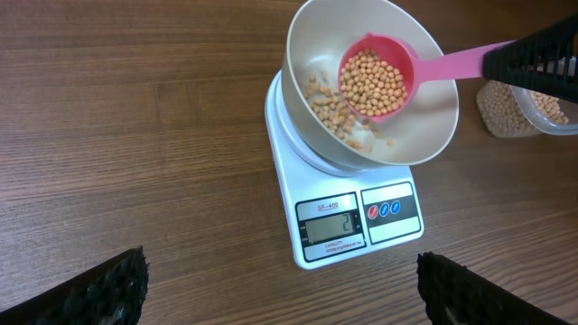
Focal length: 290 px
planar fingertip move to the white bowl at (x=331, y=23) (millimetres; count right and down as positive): 41, -70
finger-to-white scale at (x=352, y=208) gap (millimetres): 203
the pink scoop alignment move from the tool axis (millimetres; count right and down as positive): 123, -42
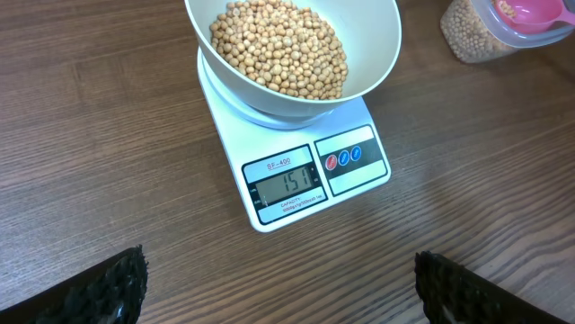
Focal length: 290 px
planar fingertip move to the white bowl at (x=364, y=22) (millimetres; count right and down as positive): 70, -71
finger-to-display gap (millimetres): 167
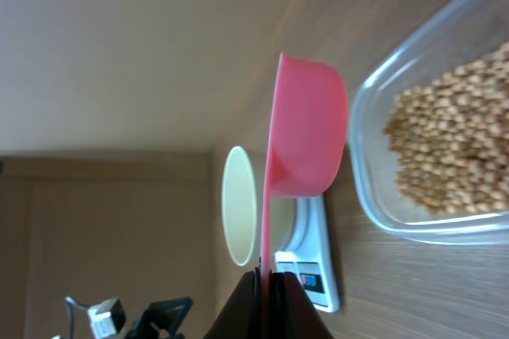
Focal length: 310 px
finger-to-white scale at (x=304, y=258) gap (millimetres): 342
